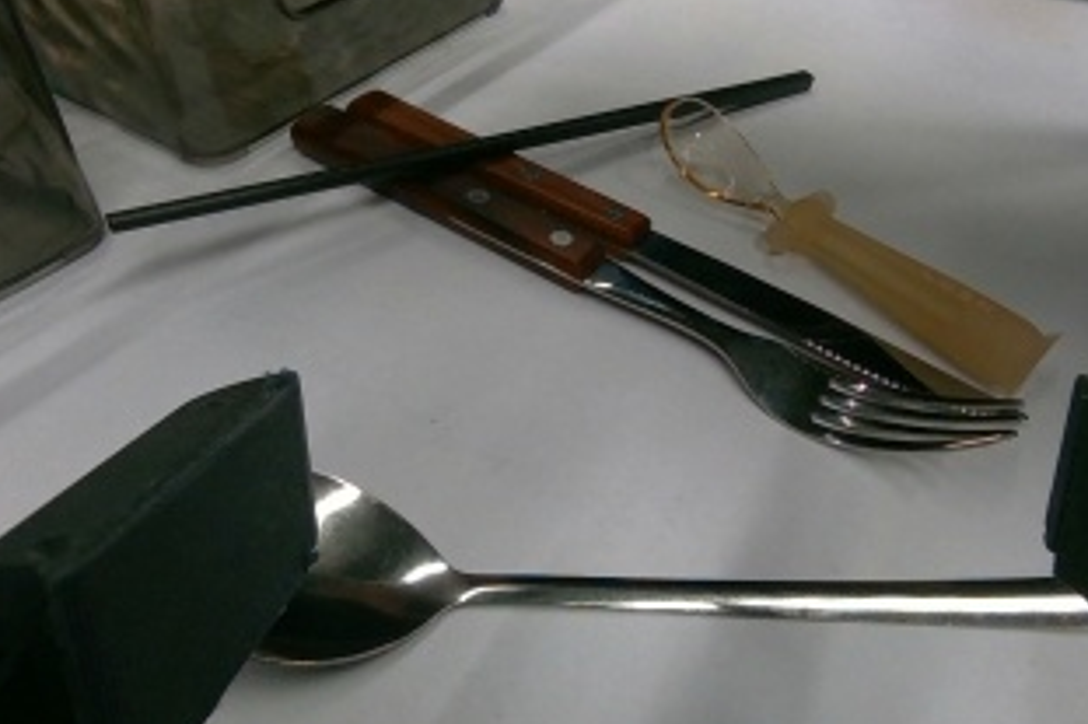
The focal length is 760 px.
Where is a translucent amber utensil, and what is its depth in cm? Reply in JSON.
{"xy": [960, 323], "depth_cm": 19.2}
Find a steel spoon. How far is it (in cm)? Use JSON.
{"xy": [383, 585], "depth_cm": 13.5}
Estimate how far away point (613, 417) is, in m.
0.174
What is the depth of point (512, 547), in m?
0.149
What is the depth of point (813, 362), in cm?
18.8
